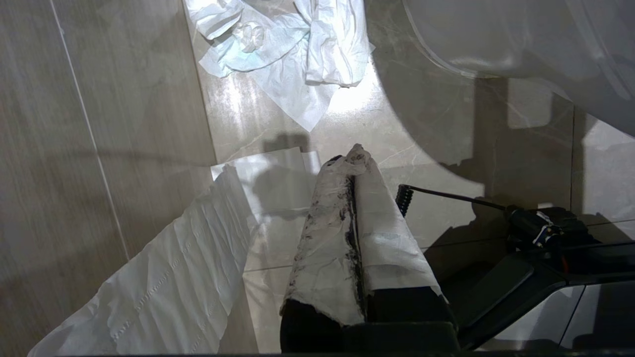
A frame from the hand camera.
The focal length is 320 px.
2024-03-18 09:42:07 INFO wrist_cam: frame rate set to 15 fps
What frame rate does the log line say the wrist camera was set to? The log line says the frame rate was set to 15 fps.
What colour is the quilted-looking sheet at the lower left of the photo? White
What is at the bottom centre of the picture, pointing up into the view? It is the gripper, with its fingers wrapped in worn, pale tape-like material.
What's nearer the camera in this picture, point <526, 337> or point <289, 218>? point <526, 337>
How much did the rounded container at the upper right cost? The photo doesn't show what the container cost, so I can't tell.
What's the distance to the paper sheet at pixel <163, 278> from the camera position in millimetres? 196
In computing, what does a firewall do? A firewall monitors network traffic and blocks or allows it according to set rules.
